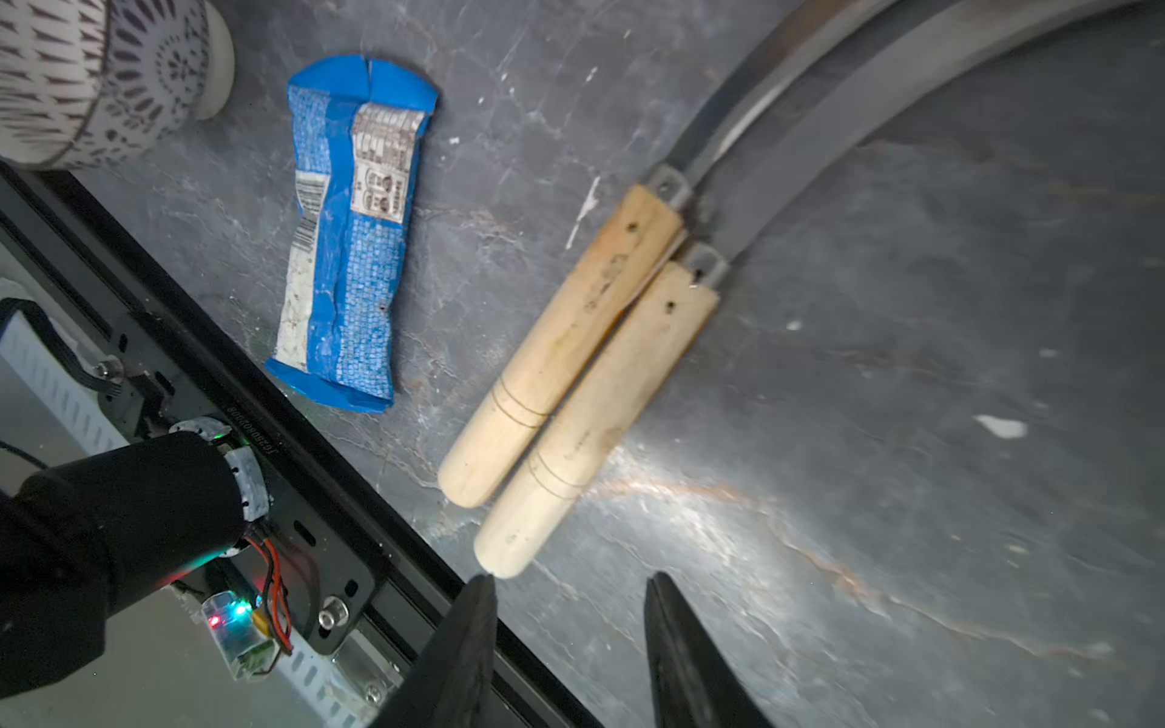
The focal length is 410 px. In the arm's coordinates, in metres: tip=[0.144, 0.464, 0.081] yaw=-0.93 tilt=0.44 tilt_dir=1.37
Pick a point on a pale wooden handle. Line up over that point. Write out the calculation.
Pale wooden handle: pixel (657, 332)
Where the gripper would land: (627, 476)
Offset right in the image ≈ 0.012 m
Offset up in the image ≈ 0.055 m
Image right, in the arm's axes = (cos(yaw), sin(yaw)) = (cos(-0.93), sin(-0.93)) = (0.598, -0.802)
Image up, in the arm's axes = (-sin(yaw), cos(yaw)) = (0.802, 0.598)
Move = offset right × image right + offset up × image up = 0.012 × (0.598, -0.802) + 0.055 × (0.802, 0.598) = (0.051, 0.023) m
New position = tip + move = (0.144, 0.464) + (0.051, 0.023) = (0.195, 0.487) m
Length of the move = √(0.051² + 0.023²) = 0.056 m
Lined up already (within 0.02 m)? 0.056 ≥ 0.02, so no
